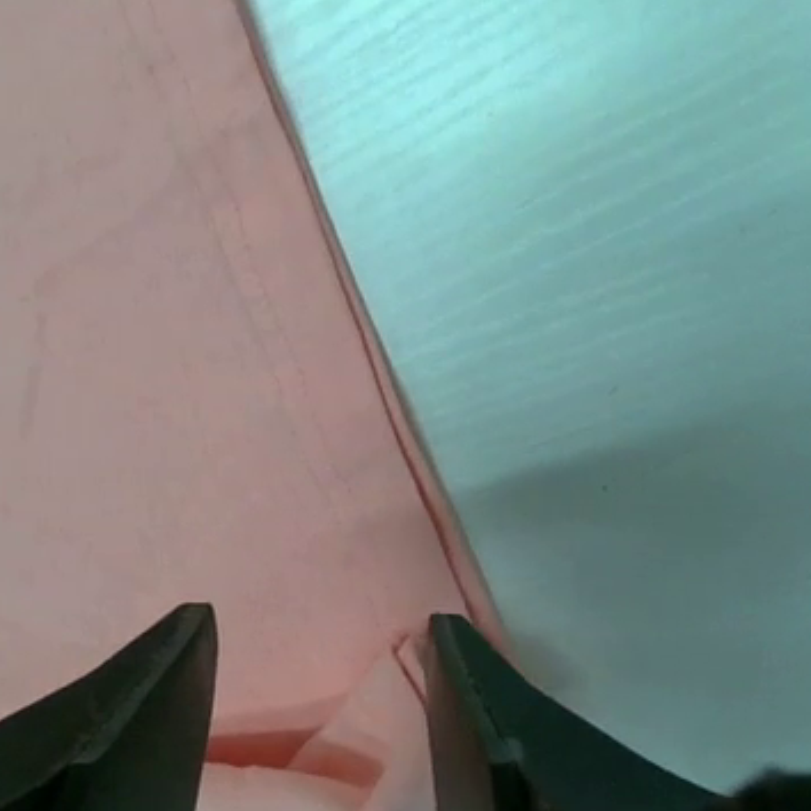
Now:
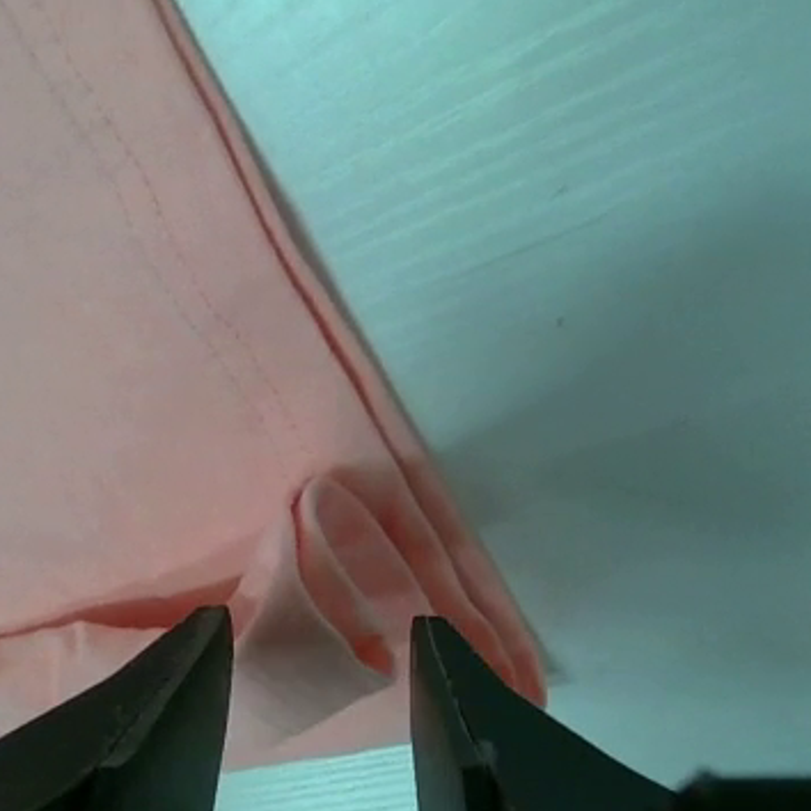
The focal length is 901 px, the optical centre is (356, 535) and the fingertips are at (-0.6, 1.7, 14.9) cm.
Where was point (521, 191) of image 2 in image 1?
[580, 390]
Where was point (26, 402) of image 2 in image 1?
[164, 532]
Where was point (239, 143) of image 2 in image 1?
[375, 348]
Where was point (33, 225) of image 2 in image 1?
[202, 395]
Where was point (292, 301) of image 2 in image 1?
[399, 466]
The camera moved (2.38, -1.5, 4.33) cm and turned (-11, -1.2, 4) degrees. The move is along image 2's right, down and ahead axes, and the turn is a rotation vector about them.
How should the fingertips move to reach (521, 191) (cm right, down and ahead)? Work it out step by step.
Match in image 1: (580, 390)
Lens distortion: small
With the camera's turn undone = (580, 390) rotated by (11, 1.2, -4) degrees = (595, 186)
Parallax in x = 595 − 521 = 74 px
Pixels from centre = 595 − 356 = 239 px
Depth = (focal length × move right − pixels from centre × move ahead) / parallax = (901 × 2.38 − 239 × 4.33) / 74 = (2144.38 − 1034.87) / 74 = 1109.51 / 74 = 15.0 cm
Right of the camera = (x − centre x) × depth / focal length = (521 − 356) × 15.0 / 901 = 2.7 cm
Down from the camera = (y − centre y) × depth / focal length = (191 − 535) × 15.0 / 901 = -5.7 cm
From the fingertips = (right, down, depth) − fingertips = (2.7, -5.7, 15.0) − (-0.6, 1.7, 14.9) = (3.3, -7.4, 0.1) cm
Would closing now pinch that exact spot? no
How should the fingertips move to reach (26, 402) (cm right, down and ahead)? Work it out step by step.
Match in image 1: (164, 532)
Lens distortion: small
With the camera's turn undone = (164, 532) rotated by (11, 1.2, -4) degrees = (175, 370)
Parallax in x = 175 − 26 = 149 px
Pixels from centre = 175 − 356 = -181 px
Depth = (focal length × move right − pixels from centre × move ahead) / parallax = (901 × 2.38 − (-181) × 4.33) / 149 = (2144.38 − (-783.73)) / 149 = 2928.11 / 149 = 19.7 cm
Right of the camera = (x − centre x) × depth / focal length = (26 − 356) × 19.7 / 901 = -7.2 cm
Down from the camera = (y − centre y) × depth / focal length = (402 − 535) × 19.7 / 901 = -2.9 cm
From the fingertips = (right, down, depth) − fingertips = (-7.2, -2.9, 19.7) − (-0.6, 1.7, 14.9) = (-6.6, -4.6, 4.8) cm
Would closing now pinch that exact spot? no
